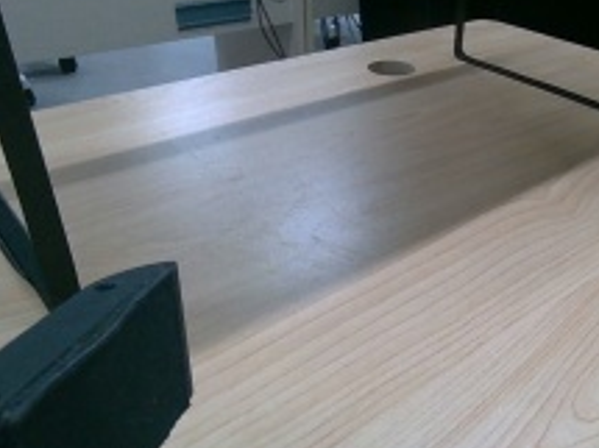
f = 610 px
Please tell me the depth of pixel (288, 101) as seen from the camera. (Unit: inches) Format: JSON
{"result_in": 24.0}
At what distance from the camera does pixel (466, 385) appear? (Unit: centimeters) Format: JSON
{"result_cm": 28.1}
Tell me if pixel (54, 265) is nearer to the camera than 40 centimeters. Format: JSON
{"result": true}
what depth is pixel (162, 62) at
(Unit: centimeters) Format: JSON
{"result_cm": 244.5}
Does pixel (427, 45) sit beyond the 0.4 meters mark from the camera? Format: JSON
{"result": true}
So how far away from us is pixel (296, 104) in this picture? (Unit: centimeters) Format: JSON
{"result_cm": 60.4}
